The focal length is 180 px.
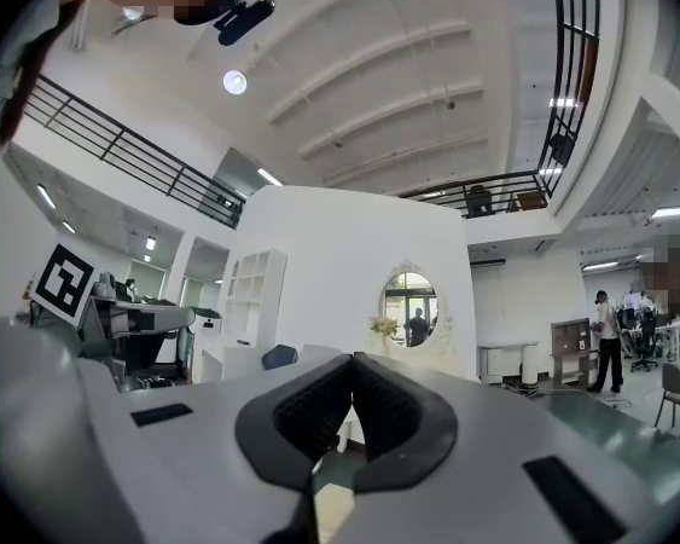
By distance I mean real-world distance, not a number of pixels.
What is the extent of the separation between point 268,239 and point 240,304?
100.1cm

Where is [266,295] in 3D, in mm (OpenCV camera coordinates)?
(-825, 266, 1975)

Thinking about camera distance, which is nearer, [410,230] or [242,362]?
[410,230]

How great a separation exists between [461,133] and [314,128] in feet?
13.10

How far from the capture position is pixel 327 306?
169.9 centimetres

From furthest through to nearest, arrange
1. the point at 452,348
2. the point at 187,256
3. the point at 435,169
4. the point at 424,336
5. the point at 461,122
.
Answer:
the point at 435,169, the point at 461,122, the point at 187,256, the point at 424,336, the point at 452,348

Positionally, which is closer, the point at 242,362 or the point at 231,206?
the point at 242,362

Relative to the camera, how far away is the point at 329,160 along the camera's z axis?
5.10 m

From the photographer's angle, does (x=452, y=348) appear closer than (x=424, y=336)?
Yes

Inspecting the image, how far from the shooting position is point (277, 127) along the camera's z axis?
4.10 meters

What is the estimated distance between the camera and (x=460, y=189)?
2835 millimetres

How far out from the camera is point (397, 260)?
1424 millimetres

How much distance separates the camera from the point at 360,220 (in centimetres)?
176.0

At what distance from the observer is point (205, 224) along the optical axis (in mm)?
2946

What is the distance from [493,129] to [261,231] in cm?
567.3

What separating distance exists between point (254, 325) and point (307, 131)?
502.1cm

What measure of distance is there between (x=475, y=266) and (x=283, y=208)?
3.54m

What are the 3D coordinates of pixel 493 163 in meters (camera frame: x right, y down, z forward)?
(4.173, -2.956, 3.549)

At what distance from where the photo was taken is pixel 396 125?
3.71 m

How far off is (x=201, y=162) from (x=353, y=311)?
4.30m

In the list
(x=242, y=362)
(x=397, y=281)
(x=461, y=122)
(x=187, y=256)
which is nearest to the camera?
(x=397, y=281)

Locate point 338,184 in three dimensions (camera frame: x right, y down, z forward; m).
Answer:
(-0.066, -2.993, 5.845)

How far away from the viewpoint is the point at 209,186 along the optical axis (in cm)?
323.7
